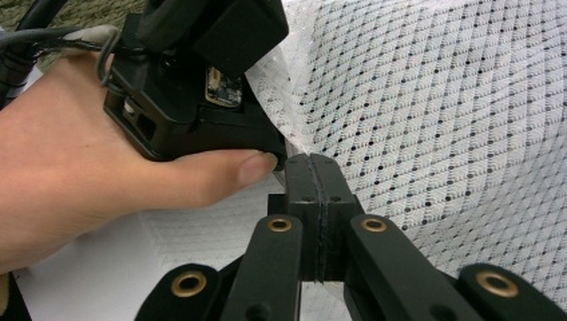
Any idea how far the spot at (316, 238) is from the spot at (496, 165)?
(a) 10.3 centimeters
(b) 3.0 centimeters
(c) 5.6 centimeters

(a) 10.3 centimeters

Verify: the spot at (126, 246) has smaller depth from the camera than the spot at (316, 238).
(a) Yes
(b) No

(b) No

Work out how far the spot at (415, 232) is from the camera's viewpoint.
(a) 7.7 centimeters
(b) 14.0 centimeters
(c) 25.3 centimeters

(b) 14.0 centimeters

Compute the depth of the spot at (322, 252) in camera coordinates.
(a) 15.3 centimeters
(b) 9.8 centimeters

(b) 9.8 centimeters

